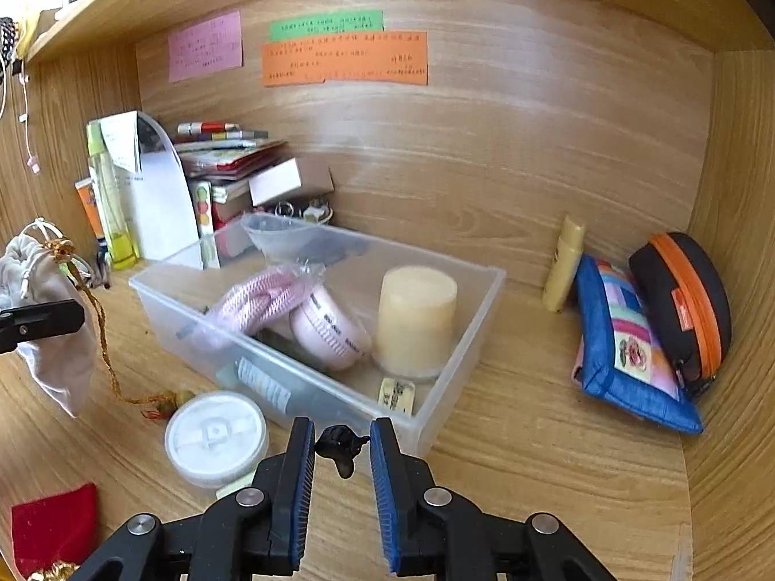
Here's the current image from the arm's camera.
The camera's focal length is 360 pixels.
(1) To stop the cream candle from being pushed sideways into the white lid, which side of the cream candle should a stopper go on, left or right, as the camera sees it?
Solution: Left
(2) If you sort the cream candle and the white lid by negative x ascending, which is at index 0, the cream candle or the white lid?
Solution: The cream candle
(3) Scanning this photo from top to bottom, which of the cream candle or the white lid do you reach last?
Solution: The white lid
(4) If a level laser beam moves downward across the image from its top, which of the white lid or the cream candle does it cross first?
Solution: The cream candle
